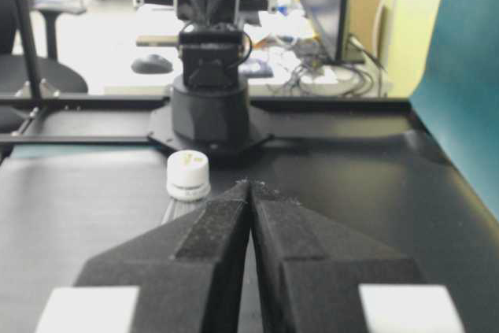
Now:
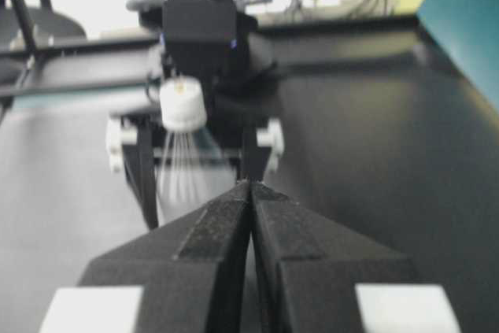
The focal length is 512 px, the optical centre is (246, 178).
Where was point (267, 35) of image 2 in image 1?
[266, 107]
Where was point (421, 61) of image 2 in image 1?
[411, 146]
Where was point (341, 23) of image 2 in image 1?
[337, 102]
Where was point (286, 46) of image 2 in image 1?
[283, 120]
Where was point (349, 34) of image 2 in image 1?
[344, 113]
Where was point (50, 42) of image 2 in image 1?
[56, 95]
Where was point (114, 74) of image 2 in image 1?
[115, 131]
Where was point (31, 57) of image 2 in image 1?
[35, 107]
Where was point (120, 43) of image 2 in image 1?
[124, 102]
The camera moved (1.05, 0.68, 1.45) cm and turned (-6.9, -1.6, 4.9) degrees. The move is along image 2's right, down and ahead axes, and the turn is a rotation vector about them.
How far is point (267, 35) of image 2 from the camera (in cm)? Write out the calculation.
Same point in image 1: (266, 107)
Lens distortion: small
With the camera's turn undone = (266, 107) rotated by (6.9, 1.6, -4.9) degrees = (272, 41)
Shift in y = 41 - 35 = 6 px, too small to triangulate
Estimated depth ~ 93.8 cm
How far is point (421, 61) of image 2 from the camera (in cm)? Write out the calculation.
Same point in image 1: (411, 146)
Lens distortion: small
With the camera's turn undone = (411, 146) rotated by (6.9, 1.6, -4.9) degrees = (424, 68)
Shift in y = 68 - 61 = 7 px, too small to triangulate
Estimated depth ~ 81.2 cm
